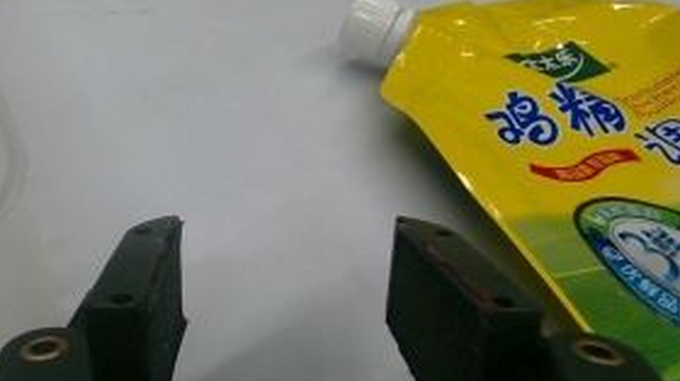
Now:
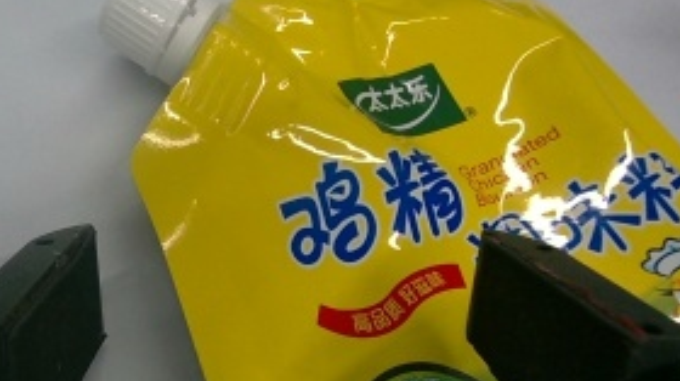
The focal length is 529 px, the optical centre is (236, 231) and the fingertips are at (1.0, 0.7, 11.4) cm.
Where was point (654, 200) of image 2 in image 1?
out of view
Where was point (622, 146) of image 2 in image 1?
out of view
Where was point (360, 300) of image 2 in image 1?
[558, 163]
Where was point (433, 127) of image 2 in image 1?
[585, 76]
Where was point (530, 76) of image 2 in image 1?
[657, 35]
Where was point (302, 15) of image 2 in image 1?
[467, 22]
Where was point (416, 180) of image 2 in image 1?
[581, 99]
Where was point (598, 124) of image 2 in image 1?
out of view
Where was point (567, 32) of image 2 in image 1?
out of view
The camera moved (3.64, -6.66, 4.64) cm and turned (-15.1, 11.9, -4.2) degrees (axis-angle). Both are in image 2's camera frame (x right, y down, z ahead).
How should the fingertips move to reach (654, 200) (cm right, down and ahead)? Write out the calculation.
Match in image 1: out of view, so can't triangulate
Depth by eye: about 12.3 cm
Right of the camera = (x - centre x) * depth / focal length = (654 - 236) * 12.3 / 529 = 9.7 cm
Down from the camera = (y - centre y) * depth / focal length = (200 - 231) * 12.3 / 529 = -0.7 cm
Offset = (right, down, depth) - fingertips = (9.7, -0.7, 12.3) - (1.0, 0.7, 11.4) = (8.7, -1.4, 0.9) cm
Between the fingers? no
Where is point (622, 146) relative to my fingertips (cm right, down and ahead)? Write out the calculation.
Match in image 1: out of view, so can't triangulate
Depth by eye: about 13.0 cm
Right of the camera = (x - centre x) * depth / focal length = (622 - 236) * 13.0 / 529 = 9.5 cm
Down from the camera = (y - centre y) * depth / focal length = (146 - 231) * 13.0 / 529 = -2.1 cm
Offset = (right, down, depth) - fingertips = (9.5, -2.1, 13.0) - (1.0, 0.7, 11.4) = (8.5, -2.8, 1.6) cm
Between the fingers? no
